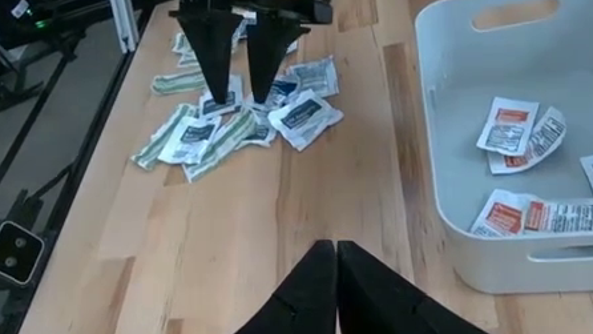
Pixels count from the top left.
Operator: Can you tell how far the spot at pixel 225,202 is from the camera (cm)? Roughly is fine. Return JSON.
Robot: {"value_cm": 36}
Operator: Please estimate how far the spot at pixel 225,202 lies from the spot at pixel 356,177. In cm, please. Roughly is fine. Return JSON.
Robot: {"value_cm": 11}
Operator: How far off is the spot at pixel 356,177 from whoever took this picture (cm)? Roughly is fine. Return JSON.
Robot: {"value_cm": 34}
Operator: Compute the depth of the spot at pixel 27,16 in camera coordinates. In cm, please. Roughly is fine. Return JSON.
Robot: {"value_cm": 69}
